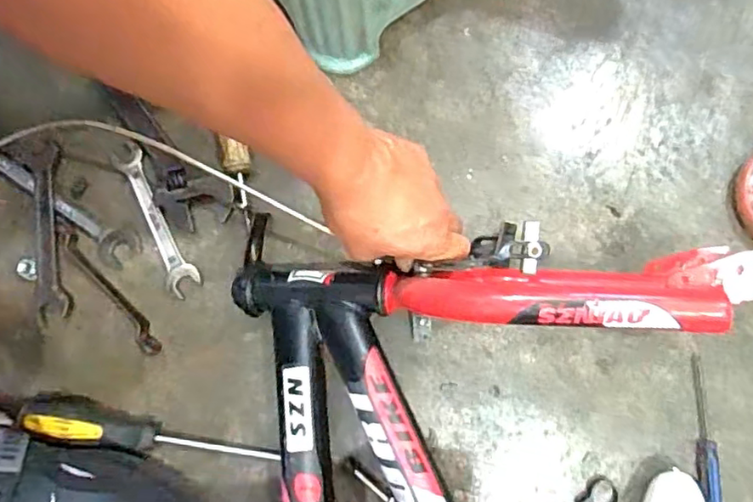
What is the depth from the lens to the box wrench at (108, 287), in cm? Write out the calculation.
Edges: (62, 228), (159, 354)
Real span parallel to the image plane ≈ 13.5 cm
Apparent span = sqrt((159 - 62)^2 + (354 - 228)^2) = 159 px
Focal length ≈ 590 px
Distance = focal length * real span / apparent span = 590 * 13.5 / 159 = 50.1 cm
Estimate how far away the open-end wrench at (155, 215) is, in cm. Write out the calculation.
Edges: (132, 142), (199, 285)
Real span parallel to the image plane ≈ 13.9 cm
Apparent span = sqrt((199 - 132)^2 + (285 - 142)^2) = 158 px
Distance = focal length * real span / apparent span = 590 * 13.9 / 158 = 51.9 cm
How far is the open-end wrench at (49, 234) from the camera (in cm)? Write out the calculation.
Edges: (47, 143), (58, 316)
Real span parallel to the image plane ≈ 15.0 cm
Apparent span = sqrt((58 - 47)^2 + (316 - 143)^2) = 173 px
Distance = focal length * real span / apparent span = 590 * 15.0 / 173 = 51.2 cm
